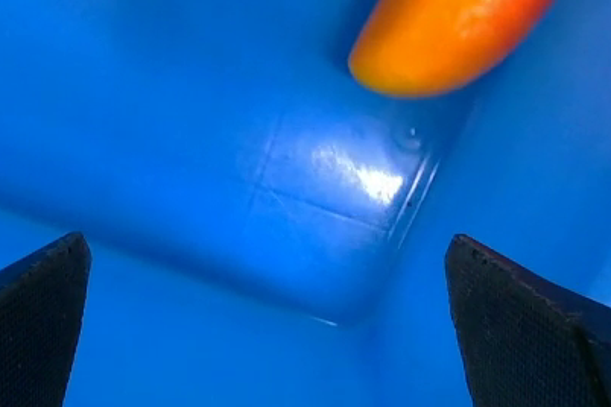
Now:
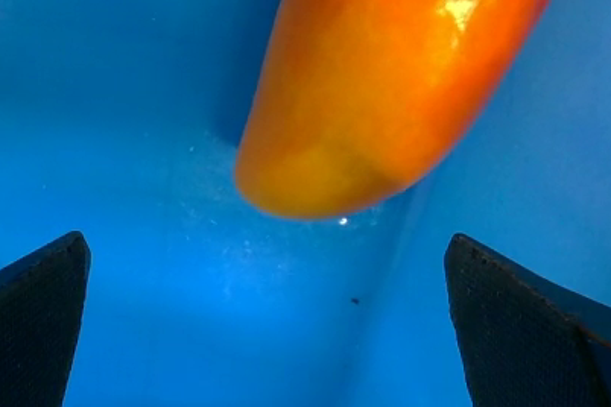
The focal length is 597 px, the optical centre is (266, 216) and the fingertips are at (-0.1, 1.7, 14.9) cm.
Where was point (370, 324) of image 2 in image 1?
[416, 227]
